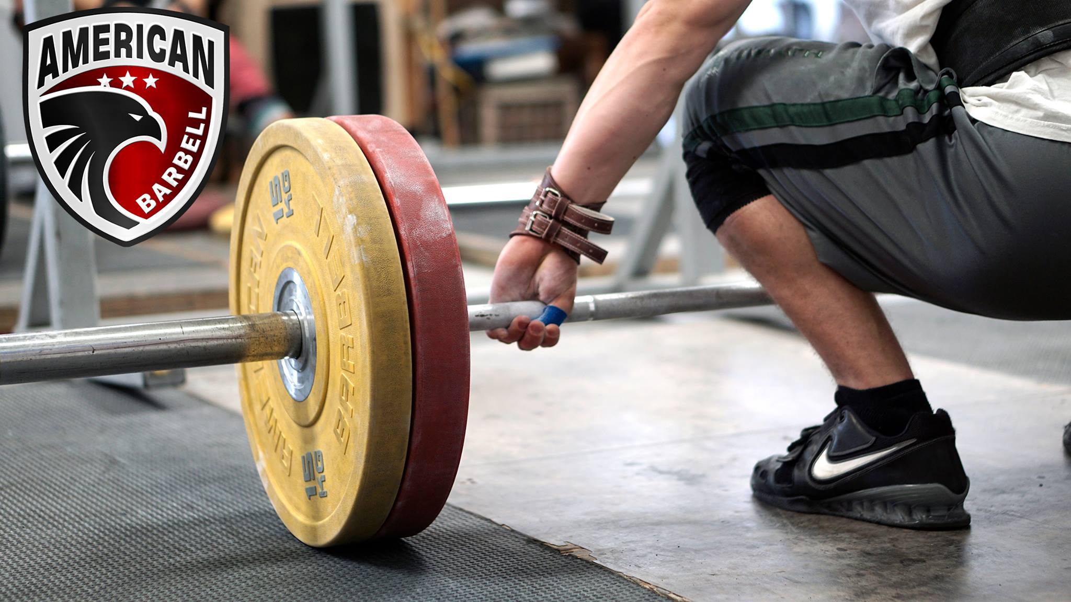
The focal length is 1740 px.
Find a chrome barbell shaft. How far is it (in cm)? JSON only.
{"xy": [628, 303], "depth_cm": 235.2}
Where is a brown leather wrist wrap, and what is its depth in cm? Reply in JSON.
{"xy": [564, 222], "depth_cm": 217.3}
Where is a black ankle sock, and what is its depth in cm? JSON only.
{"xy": [886, 405], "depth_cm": 216.5}
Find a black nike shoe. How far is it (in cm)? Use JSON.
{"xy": [871, 472], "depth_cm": 217.4}
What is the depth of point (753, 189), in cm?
224.3
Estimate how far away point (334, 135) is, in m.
2.064
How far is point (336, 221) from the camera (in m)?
1.998
